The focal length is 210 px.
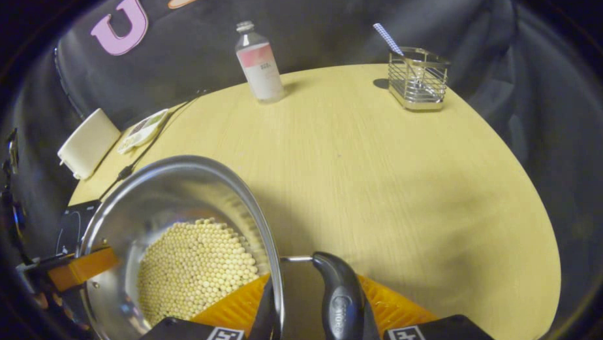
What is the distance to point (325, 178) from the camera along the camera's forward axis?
233mm

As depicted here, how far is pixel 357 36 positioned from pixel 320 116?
0.308m

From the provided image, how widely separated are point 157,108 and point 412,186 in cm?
75.2

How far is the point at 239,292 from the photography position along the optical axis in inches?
4.11

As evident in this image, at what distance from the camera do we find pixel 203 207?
0.211 m

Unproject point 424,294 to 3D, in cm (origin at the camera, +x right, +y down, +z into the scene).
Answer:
(10.3, 11.5, 12.4)

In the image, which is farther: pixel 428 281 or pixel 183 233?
pixel 183 233

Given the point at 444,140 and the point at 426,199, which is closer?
the point at 426,199

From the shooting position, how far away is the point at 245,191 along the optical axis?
143 mm

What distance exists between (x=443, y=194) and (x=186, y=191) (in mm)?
274

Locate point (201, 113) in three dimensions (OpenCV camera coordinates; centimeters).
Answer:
(-23.6, -15.6, 44.3)

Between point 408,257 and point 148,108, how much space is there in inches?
31.98

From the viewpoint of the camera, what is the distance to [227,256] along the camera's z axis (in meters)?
0.184

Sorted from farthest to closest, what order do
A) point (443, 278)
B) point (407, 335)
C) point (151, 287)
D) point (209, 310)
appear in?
point (151, 287) → point (443, 278) → point (209, 310) → point (407, 335)

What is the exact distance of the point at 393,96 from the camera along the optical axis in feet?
1.076

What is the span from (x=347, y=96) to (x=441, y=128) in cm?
17.4

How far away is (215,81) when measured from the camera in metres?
0.517

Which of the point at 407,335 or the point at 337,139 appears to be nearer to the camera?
the point at 407,335

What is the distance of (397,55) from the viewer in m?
0.261

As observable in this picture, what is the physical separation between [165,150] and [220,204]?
0.283 meters

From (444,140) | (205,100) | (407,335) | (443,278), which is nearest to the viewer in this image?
(407,335)

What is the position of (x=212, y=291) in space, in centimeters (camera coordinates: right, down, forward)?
(-8.9, 12.9, 15.9)

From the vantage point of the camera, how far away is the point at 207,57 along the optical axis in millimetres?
451
